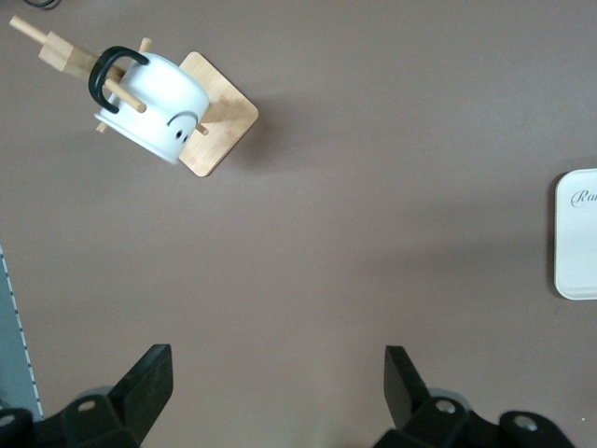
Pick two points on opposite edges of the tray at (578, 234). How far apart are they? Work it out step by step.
Actual size ≈ 22.1 cm
Edge pixels: (574, 170), (574, 300)
Size in pixels = 300 − 170 = 130 px
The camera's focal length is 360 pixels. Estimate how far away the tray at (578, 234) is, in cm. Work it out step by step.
Depth = focal length × actual size ÷ size in pixels = 360 × 22.1 ÷ 130 = 61.2 cm
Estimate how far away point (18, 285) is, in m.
0.73
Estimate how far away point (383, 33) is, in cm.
59.6
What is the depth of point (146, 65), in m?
0.36
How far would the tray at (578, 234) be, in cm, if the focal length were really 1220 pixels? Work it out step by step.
Depth = focal length × actual size ÷ size in pixels = 1220 × 22.1 ÷ 130 = 207.4 cm
